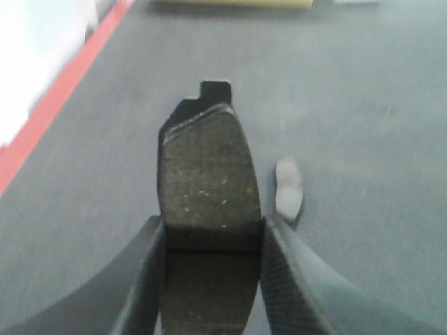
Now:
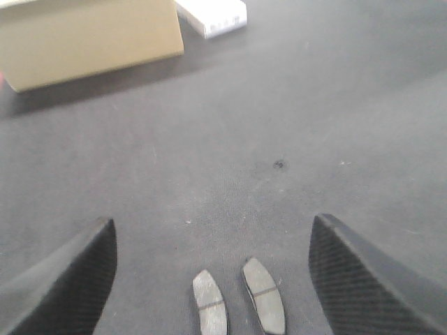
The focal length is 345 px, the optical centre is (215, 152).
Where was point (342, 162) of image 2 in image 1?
out of view
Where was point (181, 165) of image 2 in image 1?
[285, 84]
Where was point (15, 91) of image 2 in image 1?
out of view
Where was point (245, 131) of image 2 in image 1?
[358, 77]
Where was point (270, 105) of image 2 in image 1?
[391, 64]
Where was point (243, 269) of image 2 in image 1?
[329, 169]
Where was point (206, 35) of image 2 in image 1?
[337, 1]
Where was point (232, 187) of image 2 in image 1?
[332, 112]
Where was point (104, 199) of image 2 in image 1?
hidden
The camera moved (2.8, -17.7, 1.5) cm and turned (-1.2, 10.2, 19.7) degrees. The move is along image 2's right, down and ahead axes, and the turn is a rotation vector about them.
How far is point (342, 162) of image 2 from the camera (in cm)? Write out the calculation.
Match in image 1: out of view, so can't triangulate
Depth by eye ≈ 58.0 cm
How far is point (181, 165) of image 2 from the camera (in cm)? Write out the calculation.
Match in image 1: (285, 84)
Lens distortion: small
Corrected for the turn = (285, 84) rotated by (1.2, -10.2, -19.7) degrees = (196, 68)
Disparity in y = 68 - 165 = -97 px
Pixels from centre = 68 - 152 = -84 px
Depth = (focal length * move down - pixels from centre * move ahead) / disparity = (345 * (-17.7) - (-84) * 1.5) / (-97) = (-6106.5 - (-126)) / (-97) = -5980.5 / (-97) = 61.7 cm
